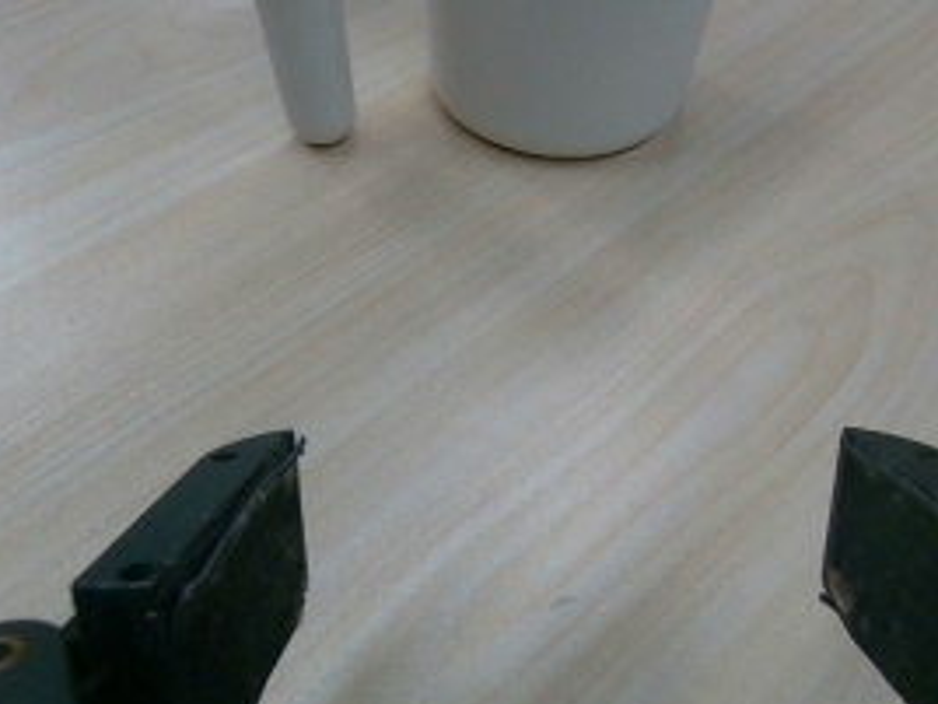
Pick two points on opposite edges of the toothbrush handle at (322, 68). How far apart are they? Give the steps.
Physical size ≈ 1.7 cm
Edge pixels: (276, 75), (349, 65)
Apparent size = √((349 − 276)² + (75 − 65)²) = 74 px
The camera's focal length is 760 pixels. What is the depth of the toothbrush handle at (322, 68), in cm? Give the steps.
Depth = focal length × physical size ÷ apparent size = 760 × 1.7 ÷ 74 = 17.5 cm
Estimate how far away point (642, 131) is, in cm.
19.4
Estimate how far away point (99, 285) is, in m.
0.165
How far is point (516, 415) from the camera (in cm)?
15.1
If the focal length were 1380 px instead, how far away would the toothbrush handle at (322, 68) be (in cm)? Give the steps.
Depth = focal length × physical size ÷ apparent size = 1380 × 1.7 ÷ 74 = 31.7 cm
